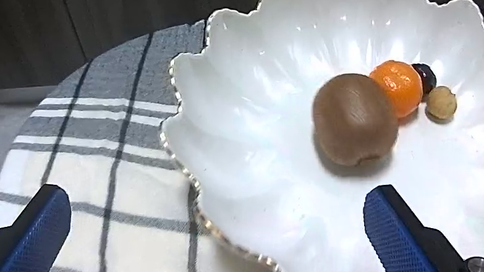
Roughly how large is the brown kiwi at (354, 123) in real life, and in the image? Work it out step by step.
Physical size: about 5.9 cm
Opposite edges: (339, 75), (366, 160)
Apparent size = sqrt((366 - 339)^2 + (160 - 75)^2) = 89 px
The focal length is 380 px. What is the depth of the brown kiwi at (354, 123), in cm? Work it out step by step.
Distance from the camera = focal length * physical size / apparent size = 380 * 5.9 / 89 = 25.2 cm
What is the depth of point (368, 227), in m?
0.107
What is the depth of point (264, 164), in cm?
26.2
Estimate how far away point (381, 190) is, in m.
0.103
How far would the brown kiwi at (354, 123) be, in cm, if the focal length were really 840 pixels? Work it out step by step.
Distance from the camera = focal length * physical size / apparent size = 840 * 5.9 / 89 = 55.7 cm
